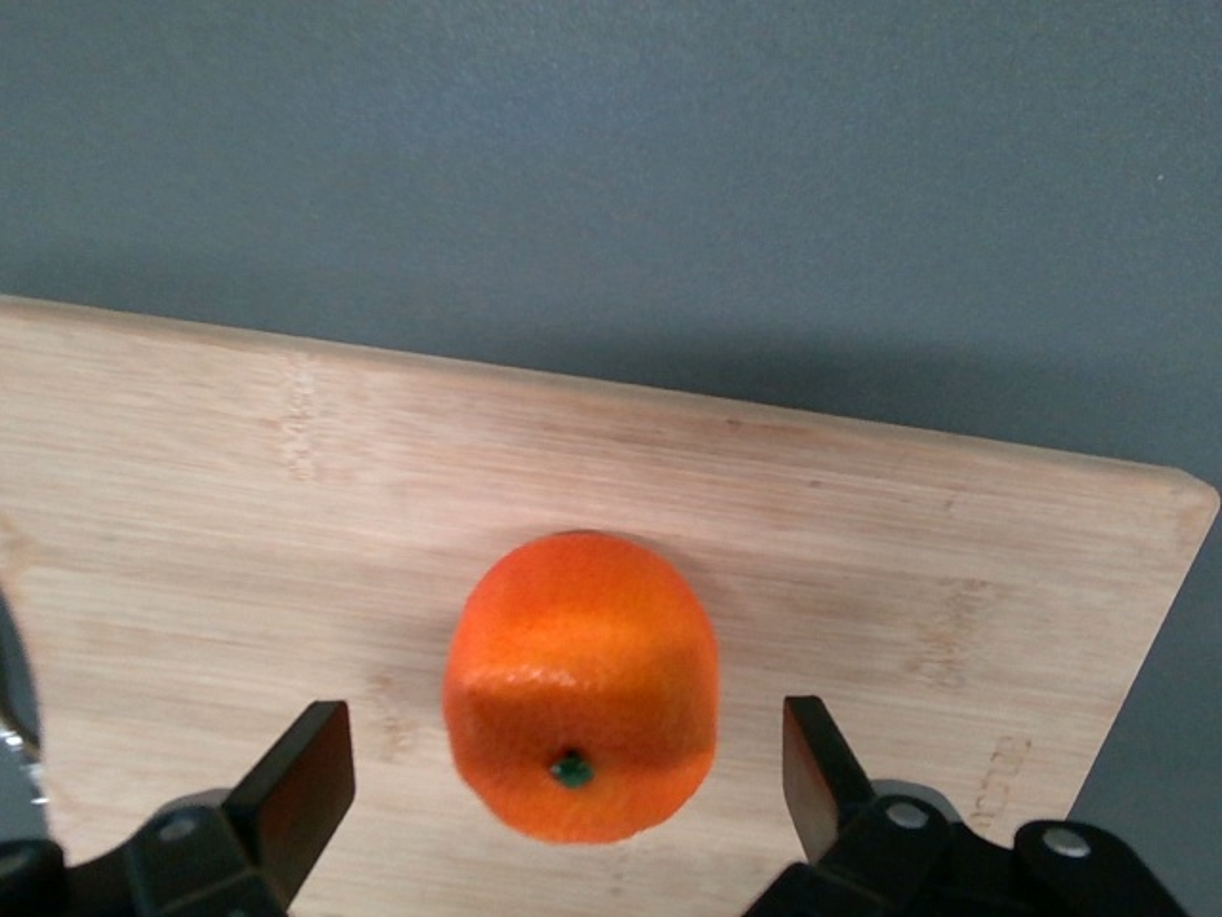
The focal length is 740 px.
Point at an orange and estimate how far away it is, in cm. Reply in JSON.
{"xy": [583, 688], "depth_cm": 15.4}
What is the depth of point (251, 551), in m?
0.21
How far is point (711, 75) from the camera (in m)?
0.17
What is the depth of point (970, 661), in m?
0.21
